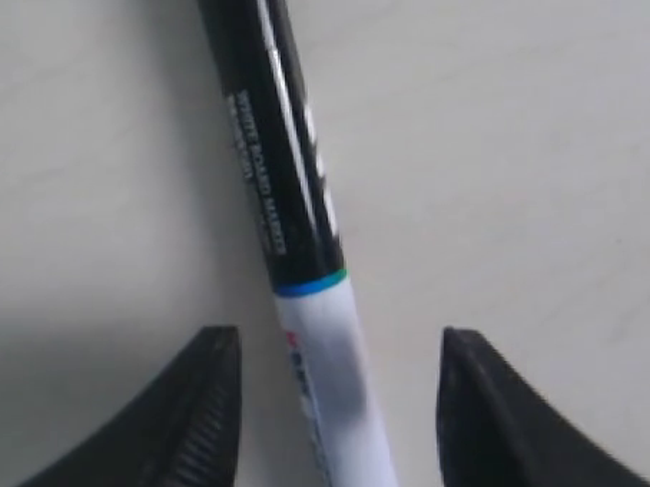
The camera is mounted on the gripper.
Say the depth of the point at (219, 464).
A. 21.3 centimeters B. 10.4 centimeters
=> B
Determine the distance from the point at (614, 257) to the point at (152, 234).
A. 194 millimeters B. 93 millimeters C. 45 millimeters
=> B
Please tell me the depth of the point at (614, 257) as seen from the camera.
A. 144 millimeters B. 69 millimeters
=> A
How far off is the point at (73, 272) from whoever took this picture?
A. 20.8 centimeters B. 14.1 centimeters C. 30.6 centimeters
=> B
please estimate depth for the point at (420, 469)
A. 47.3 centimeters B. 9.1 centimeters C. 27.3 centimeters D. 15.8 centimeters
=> D
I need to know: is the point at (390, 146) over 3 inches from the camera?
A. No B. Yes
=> B
